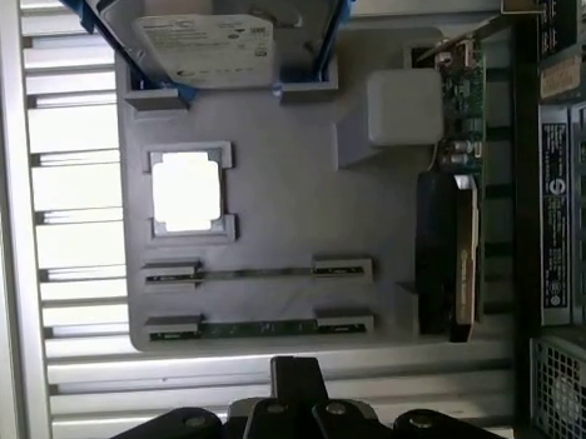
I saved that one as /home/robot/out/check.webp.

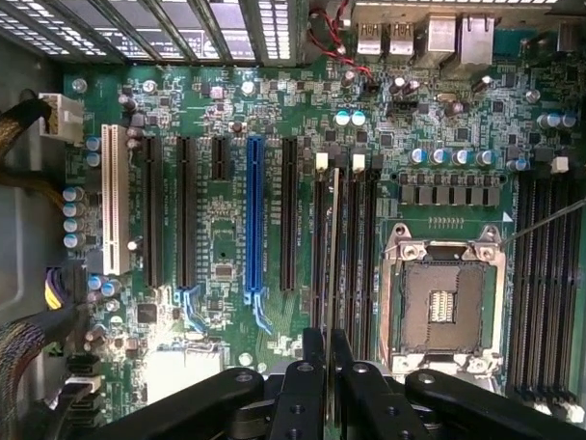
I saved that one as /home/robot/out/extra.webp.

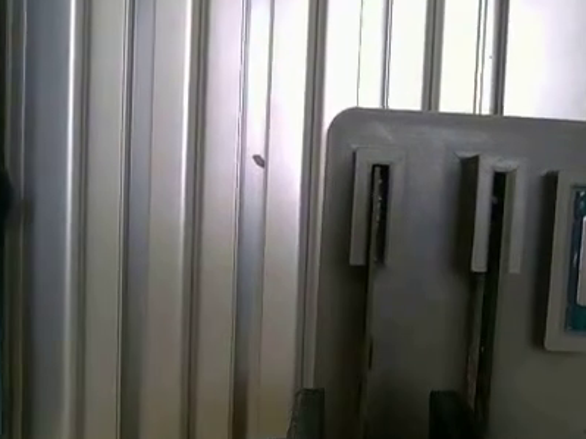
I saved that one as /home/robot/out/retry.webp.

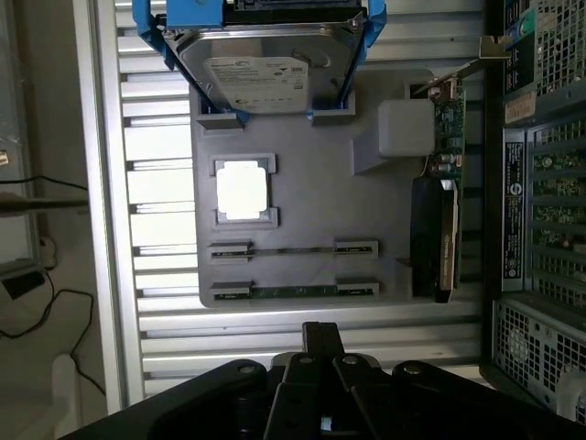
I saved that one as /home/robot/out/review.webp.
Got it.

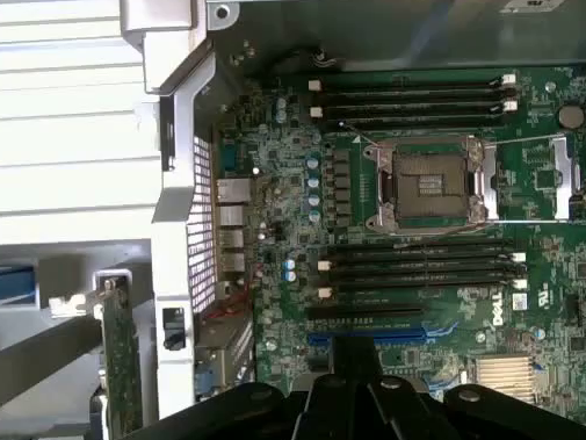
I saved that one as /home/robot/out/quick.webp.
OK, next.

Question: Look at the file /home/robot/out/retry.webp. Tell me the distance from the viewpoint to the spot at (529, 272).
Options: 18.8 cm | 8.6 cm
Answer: 18.8 cm

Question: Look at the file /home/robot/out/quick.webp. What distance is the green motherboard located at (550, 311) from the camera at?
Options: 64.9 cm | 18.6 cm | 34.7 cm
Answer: 34.7 cm

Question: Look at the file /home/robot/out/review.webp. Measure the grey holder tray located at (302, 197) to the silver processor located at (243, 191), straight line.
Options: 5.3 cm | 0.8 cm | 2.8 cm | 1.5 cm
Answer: 5.3 cm

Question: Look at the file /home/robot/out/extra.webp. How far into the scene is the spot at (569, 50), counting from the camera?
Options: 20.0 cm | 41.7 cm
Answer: 20.0 cm

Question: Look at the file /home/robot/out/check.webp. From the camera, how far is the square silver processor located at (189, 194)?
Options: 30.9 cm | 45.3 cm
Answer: 30.9 cm

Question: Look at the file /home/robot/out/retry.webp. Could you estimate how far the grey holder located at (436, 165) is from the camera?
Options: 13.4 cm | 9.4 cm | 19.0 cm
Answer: 19.0 cm

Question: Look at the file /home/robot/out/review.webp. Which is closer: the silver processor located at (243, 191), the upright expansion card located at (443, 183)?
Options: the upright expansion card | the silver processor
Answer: the upright expansion card

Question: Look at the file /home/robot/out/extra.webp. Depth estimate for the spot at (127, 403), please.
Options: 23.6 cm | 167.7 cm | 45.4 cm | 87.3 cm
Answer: 23.6 cm

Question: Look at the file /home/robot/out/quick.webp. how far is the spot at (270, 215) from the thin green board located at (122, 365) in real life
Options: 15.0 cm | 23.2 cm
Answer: 15.0 cm

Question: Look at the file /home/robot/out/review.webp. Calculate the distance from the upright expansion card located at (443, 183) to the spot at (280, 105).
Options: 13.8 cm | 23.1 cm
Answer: 13.8 cm

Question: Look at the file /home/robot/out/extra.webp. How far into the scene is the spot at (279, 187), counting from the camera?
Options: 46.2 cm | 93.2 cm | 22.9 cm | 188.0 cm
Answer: 22.9 cm

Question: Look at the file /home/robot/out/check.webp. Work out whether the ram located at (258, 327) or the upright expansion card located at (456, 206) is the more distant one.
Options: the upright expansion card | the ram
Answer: the ram

